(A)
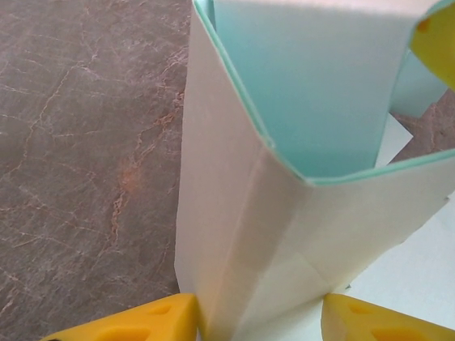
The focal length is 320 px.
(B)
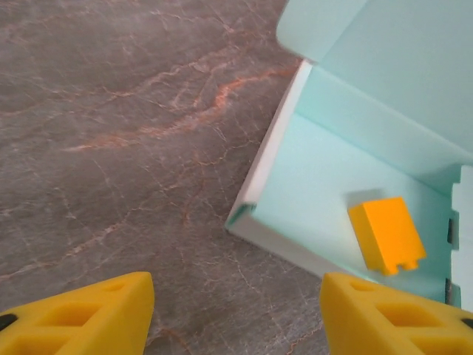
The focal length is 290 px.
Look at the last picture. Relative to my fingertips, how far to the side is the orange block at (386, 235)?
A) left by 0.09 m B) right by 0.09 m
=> B) right by 0.09 m
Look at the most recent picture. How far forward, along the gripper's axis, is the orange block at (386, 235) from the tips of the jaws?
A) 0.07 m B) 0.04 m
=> A) 0.07 m
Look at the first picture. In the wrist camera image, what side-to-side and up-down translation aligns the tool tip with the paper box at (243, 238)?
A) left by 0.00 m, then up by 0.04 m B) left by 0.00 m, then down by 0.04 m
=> A) left by 0.00 m, then up by 0.04 m
